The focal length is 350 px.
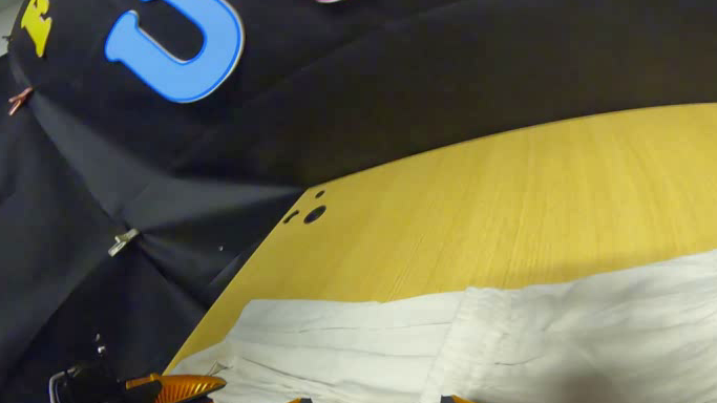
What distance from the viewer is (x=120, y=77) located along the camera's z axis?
1.909 ft

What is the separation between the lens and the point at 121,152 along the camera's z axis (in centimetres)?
76.9

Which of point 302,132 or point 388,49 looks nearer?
point 388,49

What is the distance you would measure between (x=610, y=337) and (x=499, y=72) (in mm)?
449

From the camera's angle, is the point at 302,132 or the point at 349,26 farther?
the point at 302,132

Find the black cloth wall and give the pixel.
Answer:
[3,218]

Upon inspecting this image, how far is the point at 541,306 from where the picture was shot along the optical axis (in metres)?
0.207

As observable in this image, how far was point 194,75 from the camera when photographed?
1.893 ft

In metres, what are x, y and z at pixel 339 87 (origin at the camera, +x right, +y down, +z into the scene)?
(-0.034, -0.236, 0.578)

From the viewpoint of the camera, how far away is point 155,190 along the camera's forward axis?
2.865 ft

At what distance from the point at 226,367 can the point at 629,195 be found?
22.78 inches

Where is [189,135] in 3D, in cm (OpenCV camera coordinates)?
(-39.2, -19.0, 71.1)

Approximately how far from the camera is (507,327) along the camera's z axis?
8.08 inches

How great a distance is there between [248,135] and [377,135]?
0.278m

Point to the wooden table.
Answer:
(527, 199)

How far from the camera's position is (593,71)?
1.282ft

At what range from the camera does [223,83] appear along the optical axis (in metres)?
0.593

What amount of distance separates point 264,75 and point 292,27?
4.86 inches
